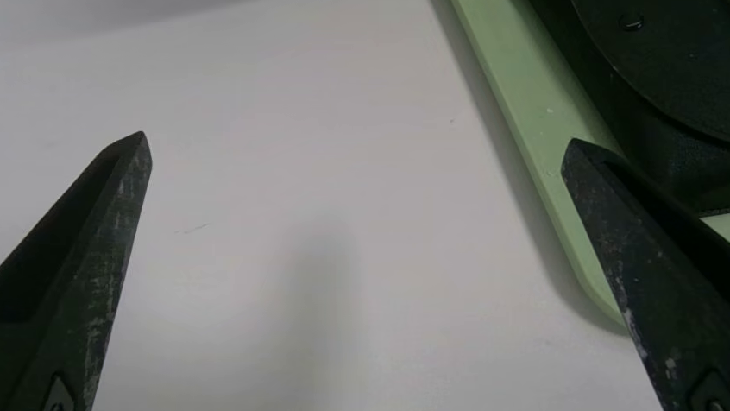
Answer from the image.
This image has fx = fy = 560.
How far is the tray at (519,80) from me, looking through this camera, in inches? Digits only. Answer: 10.8
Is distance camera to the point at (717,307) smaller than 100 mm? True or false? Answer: True
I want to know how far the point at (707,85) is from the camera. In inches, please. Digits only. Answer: 9.3
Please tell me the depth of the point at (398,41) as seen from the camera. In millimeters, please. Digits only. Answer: 287
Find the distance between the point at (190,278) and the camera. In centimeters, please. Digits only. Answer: 23.3
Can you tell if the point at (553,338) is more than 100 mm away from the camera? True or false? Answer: True
